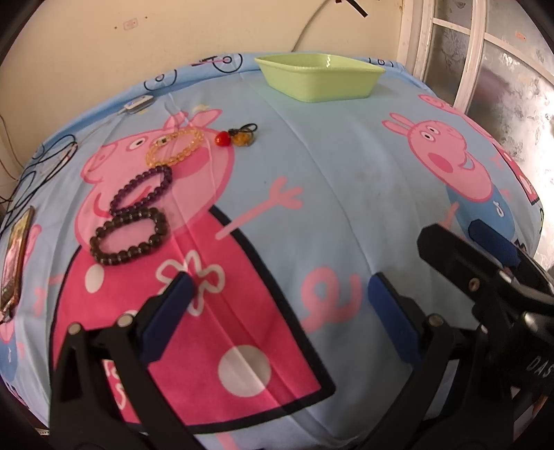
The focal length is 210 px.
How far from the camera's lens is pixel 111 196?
0.157m

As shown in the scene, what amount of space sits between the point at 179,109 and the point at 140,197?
0.194 metres

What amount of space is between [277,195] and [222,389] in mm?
125

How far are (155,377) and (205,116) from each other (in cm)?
27.4

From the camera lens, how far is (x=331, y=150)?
0.600ft

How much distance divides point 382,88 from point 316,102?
0.197 metres

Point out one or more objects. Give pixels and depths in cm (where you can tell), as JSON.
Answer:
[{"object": "phone", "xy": [13, 260]}, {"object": "light green tray", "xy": [320, 78], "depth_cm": 21.9}]

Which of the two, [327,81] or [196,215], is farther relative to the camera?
[327,81]

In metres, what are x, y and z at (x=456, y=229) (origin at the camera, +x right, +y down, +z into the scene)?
(0.145, 0.008, 0.131)

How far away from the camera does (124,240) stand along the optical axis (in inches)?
5.01

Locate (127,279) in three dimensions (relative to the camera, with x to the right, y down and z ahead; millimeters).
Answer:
(-99, 39, 109)

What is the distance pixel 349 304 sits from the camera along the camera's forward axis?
0.102 metres

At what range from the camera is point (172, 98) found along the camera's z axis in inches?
12.54

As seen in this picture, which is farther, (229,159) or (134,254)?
(229,159)

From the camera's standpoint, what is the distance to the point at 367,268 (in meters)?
0.114

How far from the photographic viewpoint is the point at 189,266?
117mm

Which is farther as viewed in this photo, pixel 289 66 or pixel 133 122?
pixel 133 122

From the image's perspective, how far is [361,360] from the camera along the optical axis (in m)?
0.083
